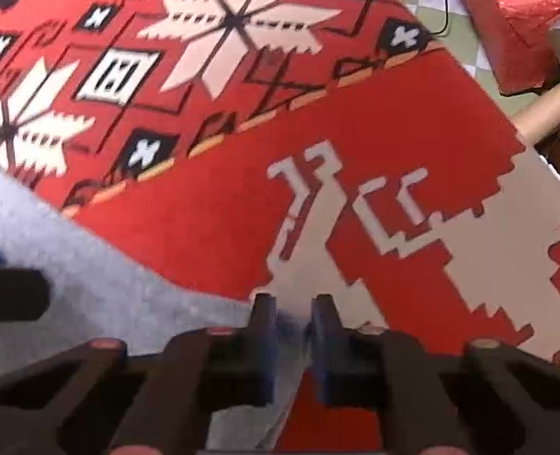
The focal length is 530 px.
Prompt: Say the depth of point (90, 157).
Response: 0.225m

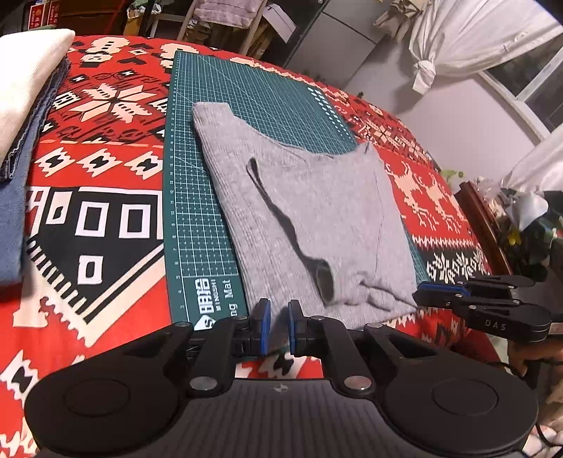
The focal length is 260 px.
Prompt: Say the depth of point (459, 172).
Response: 1.099m

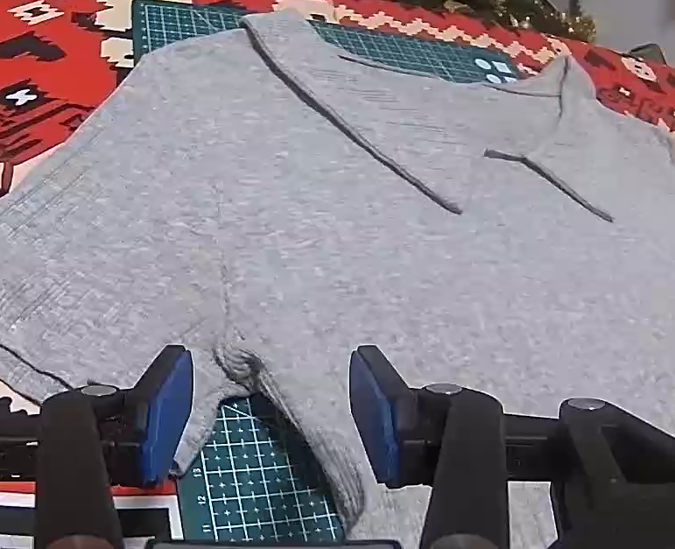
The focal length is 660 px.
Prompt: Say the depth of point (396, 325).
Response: 0.283m

